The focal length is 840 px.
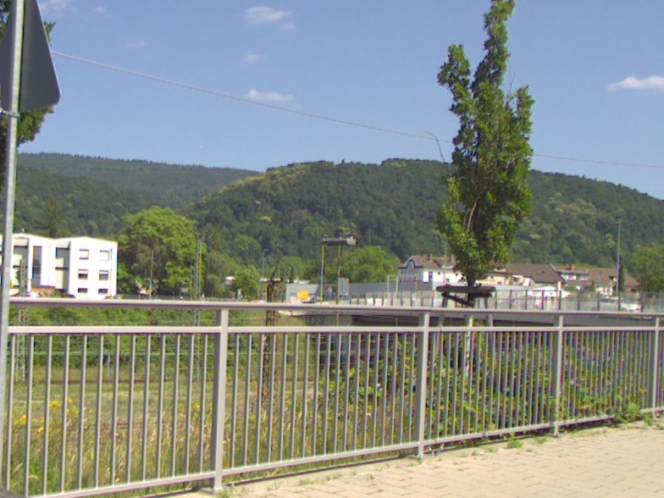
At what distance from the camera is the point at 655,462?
8058 millimetres

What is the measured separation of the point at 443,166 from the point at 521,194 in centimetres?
102

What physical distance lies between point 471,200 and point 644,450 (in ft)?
12.7

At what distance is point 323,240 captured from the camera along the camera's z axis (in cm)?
3471

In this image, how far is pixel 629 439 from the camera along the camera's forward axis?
9.21 metres

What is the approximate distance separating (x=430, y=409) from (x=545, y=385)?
1.46 m

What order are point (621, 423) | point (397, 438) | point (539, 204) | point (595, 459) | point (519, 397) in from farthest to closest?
point (539, 204), point (621, 423), point (519, 397), point (397, 438), point (595, 459)

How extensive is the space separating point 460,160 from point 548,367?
108 inches

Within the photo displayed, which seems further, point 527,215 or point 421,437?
point 527,215

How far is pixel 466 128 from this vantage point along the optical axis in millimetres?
11515

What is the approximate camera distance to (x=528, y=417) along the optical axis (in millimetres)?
9485

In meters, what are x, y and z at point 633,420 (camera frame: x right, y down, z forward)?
(3.45, 1.96, 10.69)

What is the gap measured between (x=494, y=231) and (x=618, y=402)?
241 centimetres

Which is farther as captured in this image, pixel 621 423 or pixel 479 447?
pixel 621 423

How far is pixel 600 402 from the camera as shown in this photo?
10275 millimetres

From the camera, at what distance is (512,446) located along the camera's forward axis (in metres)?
8.41

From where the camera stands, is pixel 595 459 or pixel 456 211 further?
pixel 456 211

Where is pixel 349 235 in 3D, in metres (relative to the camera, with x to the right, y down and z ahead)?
(0.56, -0.52, 34.10)

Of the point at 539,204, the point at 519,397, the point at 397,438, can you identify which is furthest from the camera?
the point at 539,204

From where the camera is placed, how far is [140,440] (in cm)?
765

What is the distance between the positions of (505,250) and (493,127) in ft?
5.56

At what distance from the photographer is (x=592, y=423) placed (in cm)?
1055

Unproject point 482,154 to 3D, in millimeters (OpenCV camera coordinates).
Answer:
(1830, -1130, 11393)
